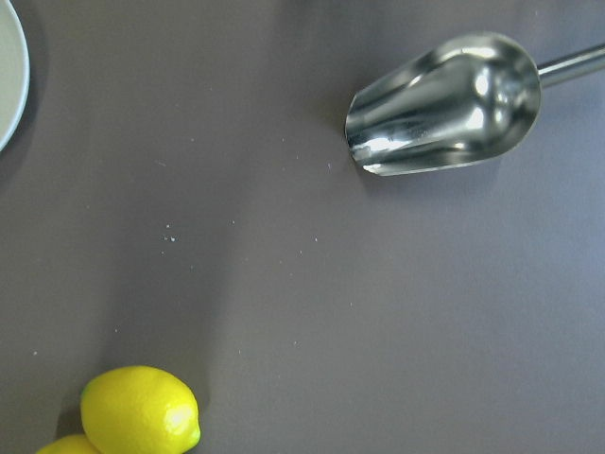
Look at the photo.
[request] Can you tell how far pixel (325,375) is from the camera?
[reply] 37.0cm
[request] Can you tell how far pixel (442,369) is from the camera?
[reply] 37.6cm
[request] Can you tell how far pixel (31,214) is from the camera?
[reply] 35.4cm
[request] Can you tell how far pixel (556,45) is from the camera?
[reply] 38.4cm
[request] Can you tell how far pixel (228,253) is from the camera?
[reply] 36.4cm
